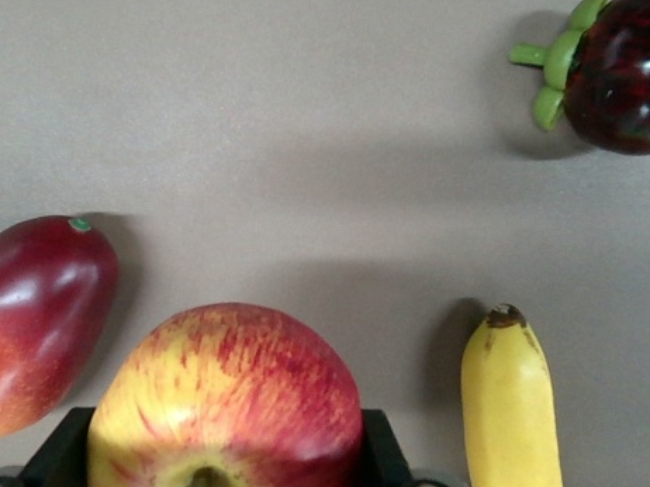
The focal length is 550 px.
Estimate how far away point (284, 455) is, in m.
0.120
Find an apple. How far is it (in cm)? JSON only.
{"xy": [225, 431], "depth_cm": 12.0}
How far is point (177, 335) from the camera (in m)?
0.134
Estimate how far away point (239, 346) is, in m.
0.129
